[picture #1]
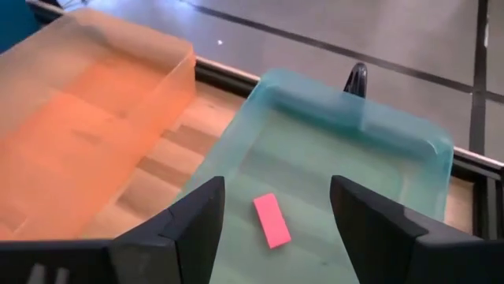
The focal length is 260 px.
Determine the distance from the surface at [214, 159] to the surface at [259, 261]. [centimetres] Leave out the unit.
10.1

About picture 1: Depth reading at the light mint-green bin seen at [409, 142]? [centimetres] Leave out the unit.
26.0

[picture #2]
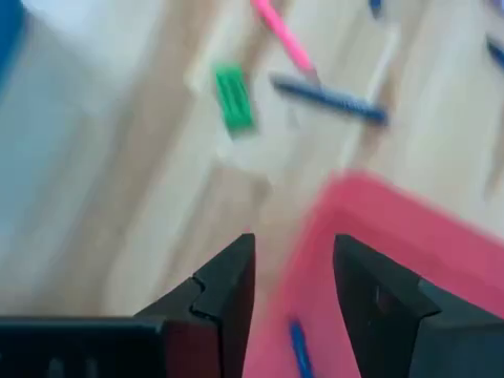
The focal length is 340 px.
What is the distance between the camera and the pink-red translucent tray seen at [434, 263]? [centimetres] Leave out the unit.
23.5

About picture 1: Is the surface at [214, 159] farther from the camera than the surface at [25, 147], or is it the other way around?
surface at [25, 147]

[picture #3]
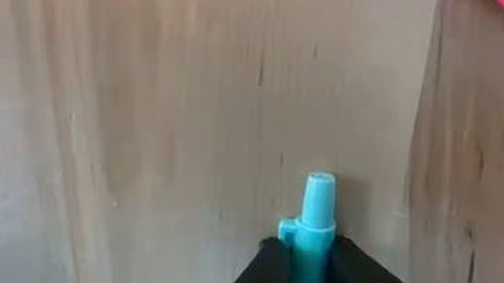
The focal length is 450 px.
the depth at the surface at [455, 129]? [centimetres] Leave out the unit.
9.1

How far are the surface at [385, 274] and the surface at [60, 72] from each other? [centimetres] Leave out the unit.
7.4

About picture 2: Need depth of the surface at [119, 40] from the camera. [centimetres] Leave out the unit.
24.9

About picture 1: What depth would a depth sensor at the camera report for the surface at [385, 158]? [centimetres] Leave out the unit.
28.5

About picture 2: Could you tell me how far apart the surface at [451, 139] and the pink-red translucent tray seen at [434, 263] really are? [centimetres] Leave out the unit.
9.3

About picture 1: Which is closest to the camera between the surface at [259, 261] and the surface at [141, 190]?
surface at [259, 261]

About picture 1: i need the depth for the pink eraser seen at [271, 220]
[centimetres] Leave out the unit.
24.3

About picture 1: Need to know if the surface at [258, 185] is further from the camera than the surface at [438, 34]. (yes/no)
no

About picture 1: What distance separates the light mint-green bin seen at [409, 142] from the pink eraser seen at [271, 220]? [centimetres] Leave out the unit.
16.2

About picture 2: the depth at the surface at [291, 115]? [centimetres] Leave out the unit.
24.5

